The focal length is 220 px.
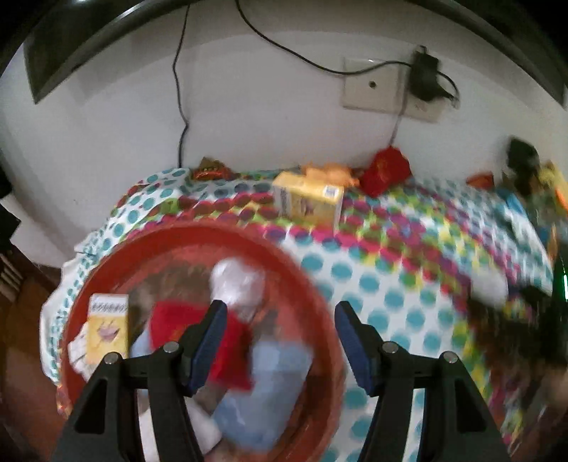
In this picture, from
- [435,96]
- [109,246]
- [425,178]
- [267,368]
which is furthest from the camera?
[425,178]

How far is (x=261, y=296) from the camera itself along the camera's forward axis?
7.80 inches

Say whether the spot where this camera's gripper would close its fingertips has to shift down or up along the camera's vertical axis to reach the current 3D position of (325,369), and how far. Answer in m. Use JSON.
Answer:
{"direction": "down", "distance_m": 0.064}

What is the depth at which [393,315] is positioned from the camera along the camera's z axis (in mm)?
197

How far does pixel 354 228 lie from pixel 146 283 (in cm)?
27.9

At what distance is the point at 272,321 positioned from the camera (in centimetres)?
20.6

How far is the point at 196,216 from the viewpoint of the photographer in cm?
30.4

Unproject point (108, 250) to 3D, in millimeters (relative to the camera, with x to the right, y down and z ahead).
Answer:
(-283, 8, 275)

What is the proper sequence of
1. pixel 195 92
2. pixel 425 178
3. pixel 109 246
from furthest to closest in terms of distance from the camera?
pixel 425 178, pixel 109 246, pixel 195 92

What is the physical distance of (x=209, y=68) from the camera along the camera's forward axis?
224 millimetres

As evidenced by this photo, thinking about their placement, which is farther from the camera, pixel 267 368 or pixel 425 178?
pixel 425 178

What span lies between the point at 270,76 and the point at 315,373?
13.98 inches

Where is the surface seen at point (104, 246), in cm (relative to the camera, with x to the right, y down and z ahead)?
(-29.7, 0.3, 27.9)

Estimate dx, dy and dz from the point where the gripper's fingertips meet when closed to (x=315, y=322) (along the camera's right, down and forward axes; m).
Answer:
(0.030, 0.032, 0.048)

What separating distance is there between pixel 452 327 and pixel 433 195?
0.231m

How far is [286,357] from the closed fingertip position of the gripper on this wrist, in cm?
4.8

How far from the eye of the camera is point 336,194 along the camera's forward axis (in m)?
0.238

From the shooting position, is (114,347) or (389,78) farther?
(389,78)

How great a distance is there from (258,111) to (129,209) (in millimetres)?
265

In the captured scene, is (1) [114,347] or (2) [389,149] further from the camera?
(2) [389,149]

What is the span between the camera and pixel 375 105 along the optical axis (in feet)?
0.825

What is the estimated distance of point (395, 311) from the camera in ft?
0.654

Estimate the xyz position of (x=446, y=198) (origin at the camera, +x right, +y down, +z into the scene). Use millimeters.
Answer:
(295, -84, 298)

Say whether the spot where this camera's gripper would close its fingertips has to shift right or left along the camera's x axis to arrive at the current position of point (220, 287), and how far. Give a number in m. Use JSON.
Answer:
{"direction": "left", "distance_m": 0.057}

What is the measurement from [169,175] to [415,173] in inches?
17.90

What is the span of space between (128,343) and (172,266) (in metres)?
0.115

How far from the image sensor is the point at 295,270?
0.652ft
